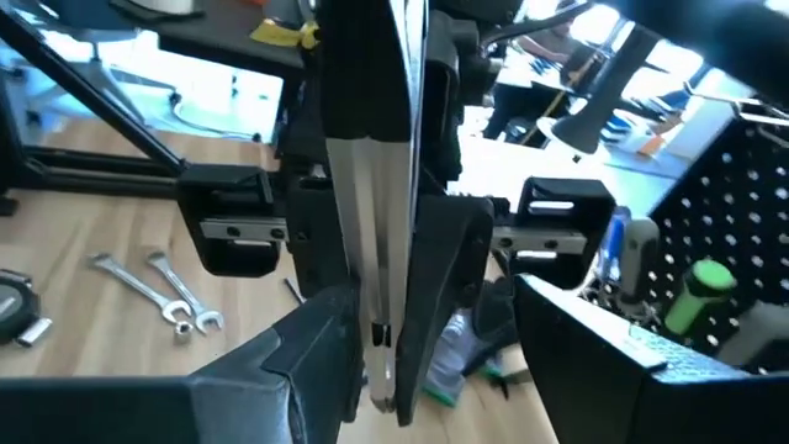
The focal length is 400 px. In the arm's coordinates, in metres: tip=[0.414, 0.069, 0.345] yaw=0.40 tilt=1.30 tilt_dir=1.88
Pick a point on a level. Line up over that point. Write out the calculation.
Level: at (375, 211)
Spot straight below the gripper: (409, 347)
Gap right in the image ~ -0.023 m
Gap up in the image ~ 0.004 m
Image right, in the arm's axes = (cos(yaw), sin(yaw)) = (cos(0.40), sin(0.40)) = (0.921, 0.389)
Image up, in the arm's axes = (-sin(yaw), cos(yaw)) = (-0.389, 0.921)
Move = gap right * image right + gap up * image up = -0.023 * (0.921, 0.389) + 0.004 * (-0.389, 0.921) = (-0.023, -0.005) m
Goal = tip + move = (0.414, 0.069) + (-0.023, -0.005) = (0.391, 0.064) m
Distance to move = sqrt((-0.023)**2 + (-0.005)**2) = 0.024 m
Lined up before moving (within 0.02 m)? 0.024 >= 0.02, so no
